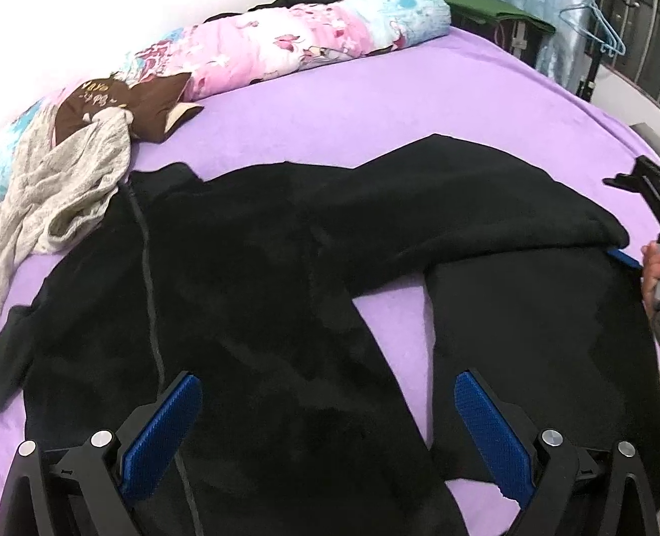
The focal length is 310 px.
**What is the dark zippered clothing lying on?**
A purple bed sheet

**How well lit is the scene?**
The scene is brightly lit, though the dark fabric shows little detail.

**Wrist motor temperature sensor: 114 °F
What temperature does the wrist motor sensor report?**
The wrist motor sensor reports 114 °F.

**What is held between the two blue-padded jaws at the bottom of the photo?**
Nothing; the jaws are open

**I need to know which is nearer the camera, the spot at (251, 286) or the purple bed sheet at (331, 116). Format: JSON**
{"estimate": "spot at (251, 286)"}

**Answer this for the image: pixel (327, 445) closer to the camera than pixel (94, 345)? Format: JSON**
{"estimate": true}

